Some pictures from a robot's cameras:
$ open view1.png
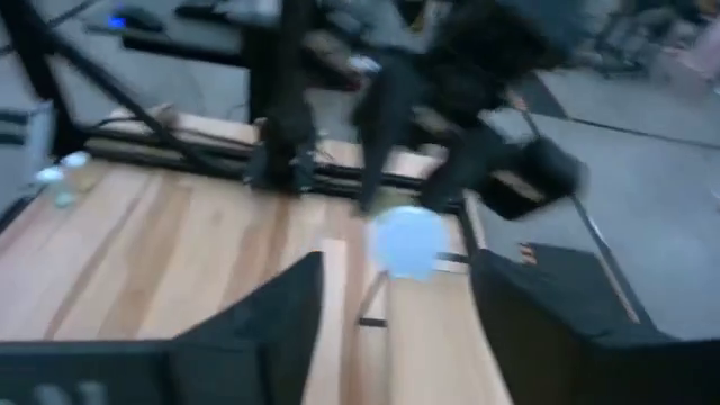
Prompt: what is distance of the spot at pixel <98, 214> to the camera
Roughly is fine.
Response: around 0.57 m

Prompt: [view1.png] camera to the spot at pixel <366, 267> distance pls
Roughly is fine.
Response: around 0.61 m

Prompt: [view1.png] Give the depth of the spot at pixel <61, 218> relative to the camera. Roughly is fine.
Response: around 0.55 m

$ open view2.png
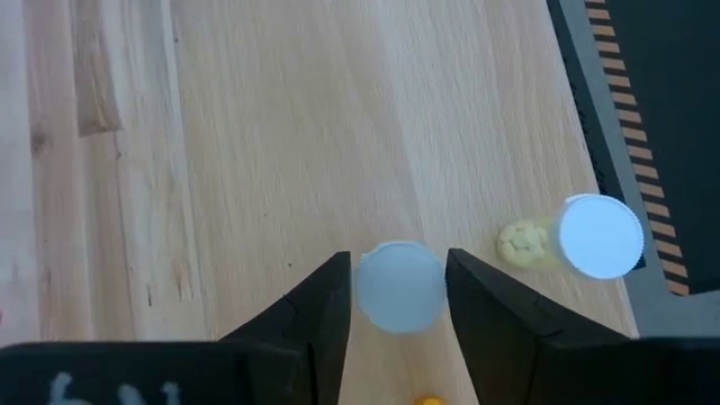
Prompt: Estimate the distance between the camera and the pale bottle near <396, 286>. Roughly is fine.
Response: around 0.11 m

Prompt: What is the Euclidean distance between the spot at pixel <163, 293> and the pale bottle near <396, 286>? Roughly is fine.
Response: around 0.28 m

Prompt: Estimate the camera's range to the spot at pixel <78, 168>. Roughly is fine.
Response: around 0.33 m

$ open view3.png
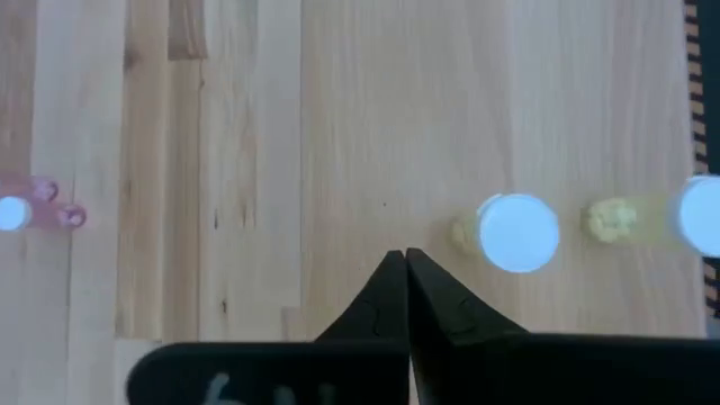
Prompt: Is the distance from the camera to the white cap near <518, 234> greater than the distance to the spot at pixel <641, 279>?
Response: no

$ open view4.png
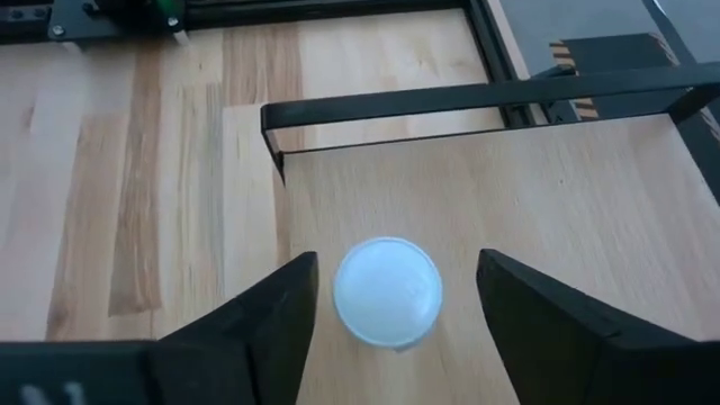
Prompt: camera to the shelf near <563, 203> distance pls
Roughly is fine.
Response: around 0.16 m

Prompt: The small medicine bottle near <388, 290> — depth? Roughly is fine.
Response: around 0.09 m

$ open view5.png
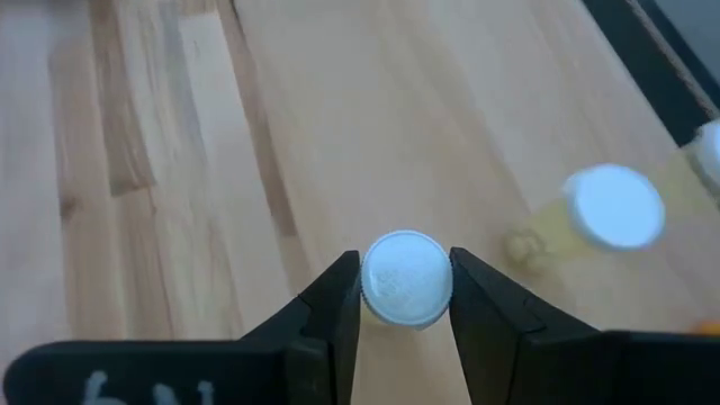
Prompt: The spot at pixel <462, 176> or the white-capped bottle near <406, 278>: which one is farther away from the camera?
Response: the spot at pixel <462, 176>

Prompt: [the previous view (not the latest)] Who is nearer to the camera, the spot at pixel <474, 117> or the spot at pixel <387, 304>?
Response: the spot at pixel <387, 304>

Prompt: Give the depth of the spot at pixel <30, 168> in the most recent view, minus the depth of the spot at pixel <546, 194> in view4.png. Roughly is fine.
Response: 0.16 m

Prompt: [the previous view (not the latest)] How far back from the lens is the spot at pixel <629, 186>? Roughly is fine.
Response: around 0.17 m

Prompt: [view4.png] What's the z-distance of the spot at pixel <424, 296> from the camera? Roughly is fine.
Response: around 0.09 m

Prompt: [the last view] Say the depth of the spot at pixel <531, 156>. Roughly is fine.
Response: around 0.18 m

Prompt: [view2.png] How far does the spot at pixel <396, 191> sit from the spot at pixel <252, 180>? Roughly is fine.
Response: around 0.07 m

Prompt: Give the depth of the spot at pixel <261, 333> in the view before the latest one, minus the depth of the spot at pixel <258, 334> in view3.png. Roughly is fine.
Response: -0.26 m

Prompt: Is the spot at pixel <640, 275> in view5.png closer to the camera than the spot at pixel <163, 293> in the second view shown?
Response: yes

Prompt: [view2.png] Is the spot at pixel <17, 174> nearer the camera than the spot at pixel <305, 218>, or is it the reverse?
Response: the spot at pixel <305, 218>

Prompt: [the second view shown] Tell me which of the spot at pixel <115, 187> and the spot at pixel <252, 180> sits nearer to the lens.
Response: the spot at pixel <252, 180>

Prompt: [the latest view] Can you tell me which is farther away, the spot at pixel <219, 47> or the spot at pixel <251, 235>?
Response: the spot at pixel <219, 47>

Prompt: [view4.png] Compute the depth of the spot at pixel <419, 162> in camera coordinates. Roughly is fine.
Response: around 0.17 m

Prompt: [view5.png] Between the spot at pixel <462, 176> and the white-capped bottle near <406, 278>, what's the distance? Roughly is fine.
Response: around 0.09 m

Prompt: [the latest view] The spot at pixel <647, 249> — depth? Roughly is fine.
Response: around 0.17 m

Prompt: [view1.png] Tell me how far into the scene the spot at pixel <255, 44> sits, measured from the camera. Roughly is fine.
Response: around 0.88 m

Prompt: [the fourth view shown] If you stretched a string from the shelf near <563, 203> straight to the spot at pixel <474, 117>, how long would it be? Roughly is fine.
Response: around 0.21 m

